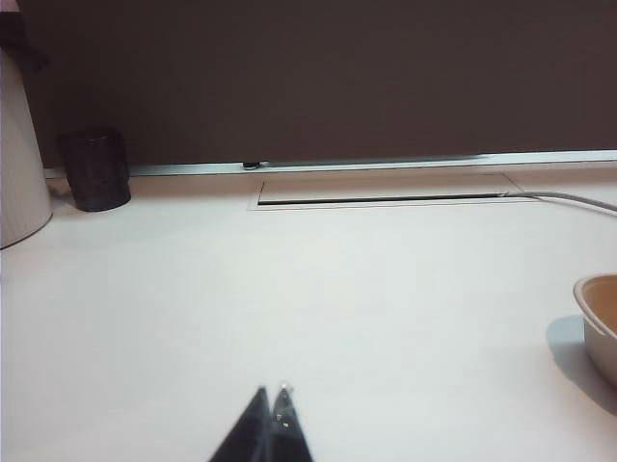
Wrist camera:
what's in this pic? A mostly clear white table seen from a gripper camera, with a few containers near the edges and a dark panel behind.
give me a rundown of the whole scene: A white tabletop with a dark panel behind it, mostly empty in the middle. There's a black cylindrical container and part of a larger pale object on the left, and a pale bowl-like container partly in view on the right. A grey cable runs to a slot at the back, and the dark gripper tips show at the bottom.
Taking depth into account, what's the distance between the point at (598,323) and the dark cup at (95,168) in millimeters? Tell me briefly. About 576 millimeters.
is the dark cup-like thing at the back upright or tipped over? It's standing upright.
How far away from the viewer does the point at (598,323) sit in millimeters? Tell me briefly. Somewhere near 284 millimeters.
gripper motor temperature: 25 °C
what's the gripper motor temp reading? 25 °C
